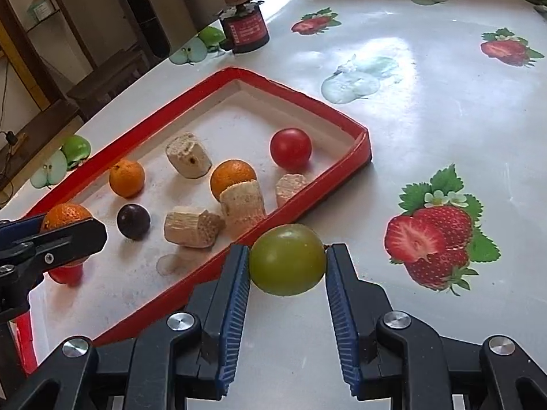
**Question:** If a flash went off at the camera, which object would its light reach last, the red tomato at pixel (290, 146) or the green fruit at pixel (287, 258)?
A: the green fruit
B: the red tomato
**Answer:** B

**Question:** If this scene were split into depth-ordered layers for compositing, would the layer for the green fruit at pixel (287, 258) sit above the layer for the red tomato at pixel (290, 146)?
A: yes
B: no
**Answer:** A

